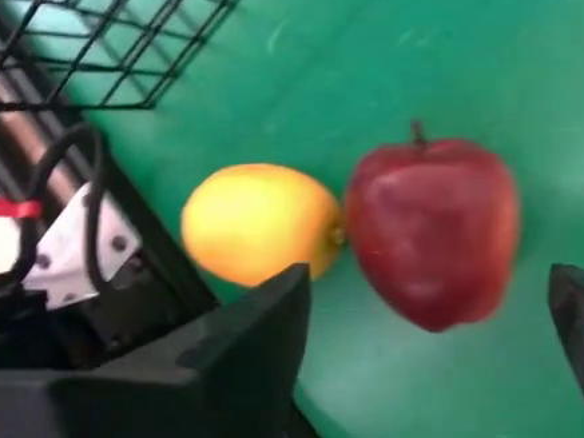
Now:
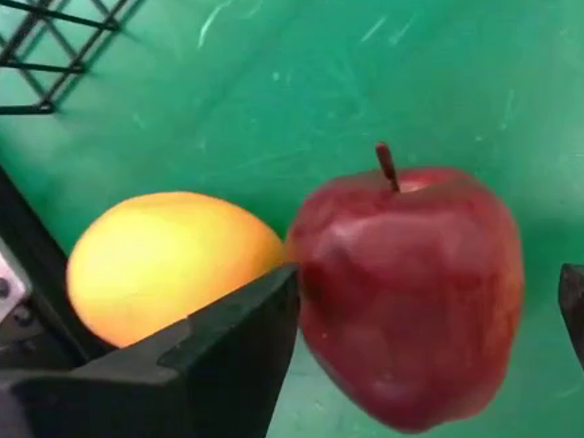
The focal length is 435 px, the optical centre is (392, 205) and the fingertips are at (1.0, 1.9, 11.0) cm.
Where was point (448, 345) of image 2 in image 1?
[460, 260]
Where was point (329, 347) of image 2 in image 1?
[377, 262]
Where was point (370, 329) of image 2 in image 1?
[410, 246]
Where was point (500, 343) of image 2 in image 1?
[500, 259]
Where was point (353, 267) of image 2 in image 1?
[394, 203]
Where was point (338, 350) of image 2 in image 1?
[387, 264]
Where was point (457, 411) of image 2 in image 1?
[468, 315]
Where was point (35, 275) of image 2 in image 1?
[143, 235]
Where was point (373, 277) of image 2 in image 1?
[412, 209]
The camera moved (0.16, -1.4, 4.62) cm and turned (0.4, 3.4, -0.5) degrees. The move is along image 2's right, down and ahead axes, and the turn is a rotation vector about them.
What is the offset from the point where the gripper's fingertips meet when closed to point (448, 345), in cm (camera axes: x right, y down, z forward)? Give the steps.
Same point in image 1: (460, 260)
Lens distortion: small
Without the rotation = (460, 260) rotated by (-0.4, -3.4, 0.5) degrees = (433, 263)
Parallax in y = 263 - 345 = -82 px
Pixels from centre = 263 - 205 = 58 px
Depth = (focal length * move down - pixels from centre * move ahead) / parallax = (435 * (-1.4) - 58 * 4.62) / (-82) = (-609 - 267.96) / (-82) = -876.96 / (-82) = 10.7 cm
Right of the camera = (x - centre x) * depth / focal length = (448 - 392) * 10.7 / 435 = 1.4 cm
Down from the camera = (y - centre y) * depth / focal length = (345 - 205) * 10.7 / 435 = 3.4 cm
Offset = (right, down, depth) - fingertips = (1.4, 3.4, 10.7) - (1.0, 1.9, 11.0) = (0.4, 1.5, -0.3) cm
Is that point where the fingertips would close? maybe
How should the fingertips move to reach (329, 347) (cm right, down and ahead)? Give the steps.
Same point in image 1: (377, 262)
Lens distortion: small
Without the rotation = (377, 262) rotated by (-0.4, -3.4, 0.5) degrees = (351, 265)
Parallax in y = 265 - 347 = -82 px
Pixels from centre = 265 - 205 = 60 px
Depth = (focal length * move down - pixels from centre * move ahead) / parallax = (435 * (-1.4) - 60 * 4.62) / (-82) = (-609 - 277.2) / (-82) = -886.2 / (-82) = 10.8 cm
Right of the camera = (x - centre x) * depth / focal length = (329 - 392) * 10.8 / 435 = -1.6 cm
Down from the camera = (y - centre y) * depth / focal length = (347 - 205) * 10.8 / 435 = 3.5 cm
Offset = (right, down, depth) - fingertips = (-1.6, 3.5, 10.8) - (1.0, 1.9, 11.0) = (-2.6, 1.6, -0.2) cm
Is that point where the fingertips would close? maybe
